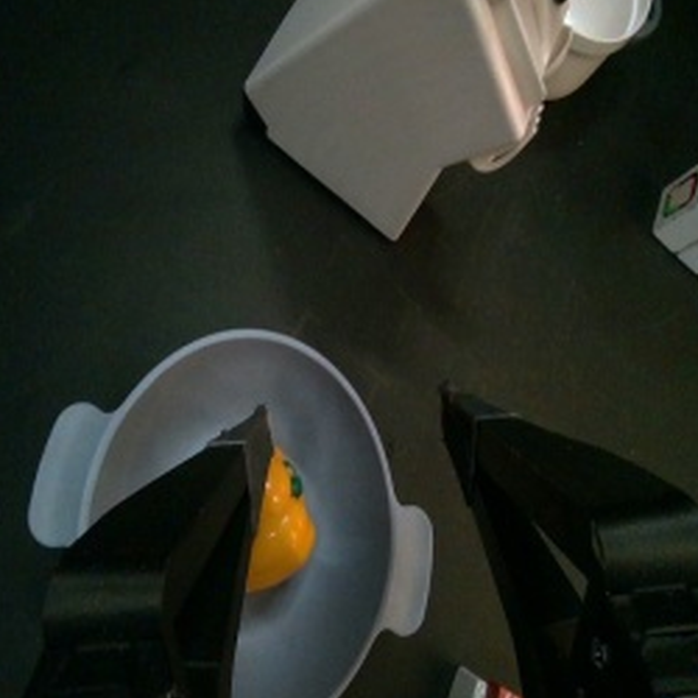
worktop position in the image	[160, 213]
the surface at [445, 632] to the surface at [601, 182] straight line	0.26m.
